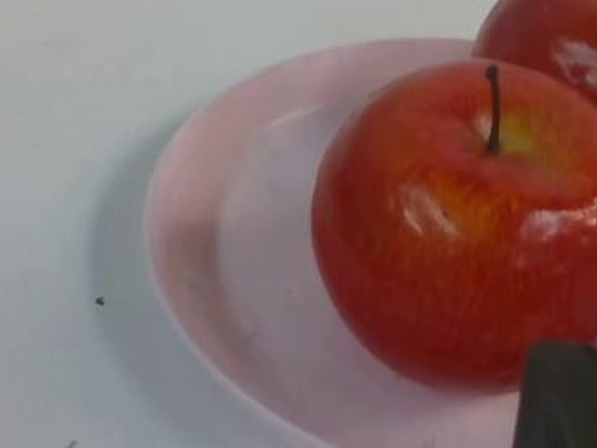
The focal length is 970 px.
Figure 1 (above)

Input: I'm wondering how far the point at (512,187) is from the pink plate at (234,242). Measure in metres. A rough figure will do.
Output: Approx. 0.11 m
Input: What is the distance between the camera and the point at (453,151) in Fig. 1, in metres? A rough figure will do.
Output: Approx. 0.21 m
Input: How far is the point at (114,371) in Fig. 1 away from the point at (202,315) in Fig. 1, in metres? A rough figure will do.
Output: Approx. 0.03 m
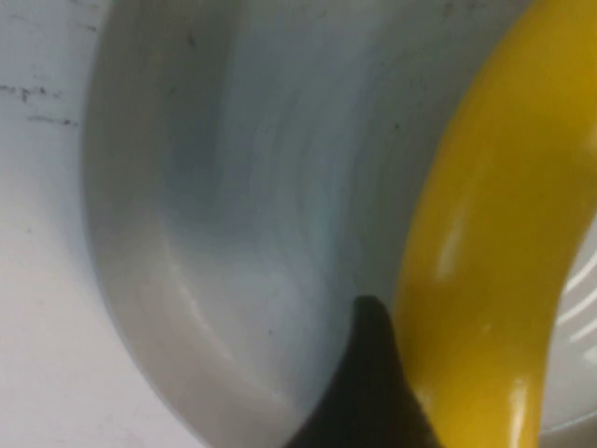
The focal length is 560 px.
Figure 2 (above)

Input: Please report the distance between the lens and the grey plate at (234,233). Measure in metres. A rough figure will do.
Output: Approx. 0.16 m
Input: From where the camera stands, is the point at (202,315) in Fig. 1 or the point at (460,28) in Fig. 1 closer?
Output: The point at (202,315) in Fig. 1
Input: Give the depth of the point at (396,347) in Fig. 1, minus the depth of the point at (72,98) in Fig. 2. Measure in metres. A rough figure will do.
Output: 0.07 m
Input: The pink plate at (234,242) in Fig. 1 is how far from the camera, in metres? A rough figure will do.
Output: Approx. 0.29 m
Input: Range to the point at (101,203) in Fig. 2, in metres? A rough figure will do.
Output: Approx. 0.16 m
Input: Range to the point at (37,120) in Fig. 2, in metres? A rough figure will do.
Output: Approx. 0.15 m
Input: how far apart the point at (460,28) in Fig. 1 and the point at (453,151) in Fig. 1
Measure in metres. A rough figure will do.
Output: Approx. 0.19 m
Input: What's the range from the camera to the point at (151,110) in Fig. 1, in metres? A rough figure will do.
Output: Approx. 0.34 m
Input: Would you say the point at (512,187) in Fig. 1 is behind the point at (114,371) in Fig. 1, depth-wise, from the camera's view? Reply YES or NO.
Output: NO
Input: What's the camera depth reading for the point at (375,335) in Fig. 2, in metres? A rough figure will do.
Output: Approx. 0.10 m
